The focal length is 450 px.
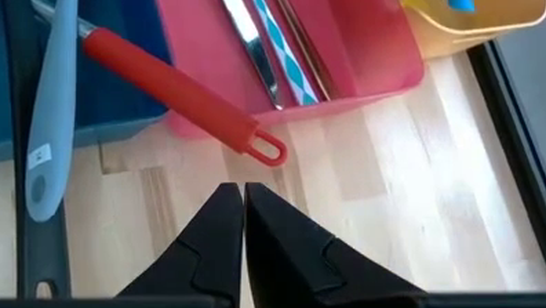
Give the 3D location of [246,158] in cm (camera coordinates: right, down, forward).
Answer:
(-2.1, 0.3, 33.4)

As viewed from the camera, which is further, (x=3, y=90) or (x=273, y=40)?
(x=273, y=40)

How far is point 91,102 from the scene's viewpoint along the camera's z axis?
0.293m

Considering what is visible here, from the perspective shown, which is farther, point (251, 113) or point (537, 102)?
point (537, 102)

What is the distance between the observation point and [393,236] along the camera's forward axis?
371mm

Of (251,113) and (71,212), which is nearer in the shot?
(71,212)

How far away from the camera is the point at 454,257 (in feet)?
1.282

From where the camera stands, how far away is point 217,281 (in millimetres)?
63

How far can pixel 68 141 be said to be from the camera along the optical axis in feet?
0.624

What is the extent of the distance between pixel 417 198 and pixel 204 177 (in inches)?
7.14

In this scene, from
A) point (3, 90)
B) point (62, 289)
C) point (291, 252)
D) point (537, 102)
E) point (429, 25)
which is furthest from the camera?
point (537, 102)

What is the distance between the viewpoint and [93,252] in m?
0.273

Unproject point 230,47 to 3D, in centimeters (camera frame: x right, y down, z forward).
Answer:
(-3.4, -8.4, 35.1)

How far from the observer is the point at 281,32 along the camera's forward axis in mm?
368

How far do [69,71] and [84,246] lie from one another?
0.118 m

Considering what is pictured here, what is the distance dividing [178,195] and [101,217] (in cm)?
5.4

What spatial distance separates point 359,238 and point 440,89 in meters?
0.170

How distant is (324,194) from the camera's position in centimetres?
35.5

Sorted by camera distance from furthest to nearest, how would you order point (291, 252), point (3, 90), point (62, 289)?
point (3, 90) → point (62, 289) → point (291, 252)

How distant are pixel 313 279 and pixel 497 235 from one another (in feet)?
1.311

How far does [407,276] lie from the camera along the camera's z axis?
1.205ft

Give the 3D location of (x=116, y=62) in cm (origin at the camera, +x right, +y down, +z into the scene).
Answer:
(-8.8, -5.1, 24.2)

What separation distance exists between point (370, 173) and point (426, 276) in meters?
0.090
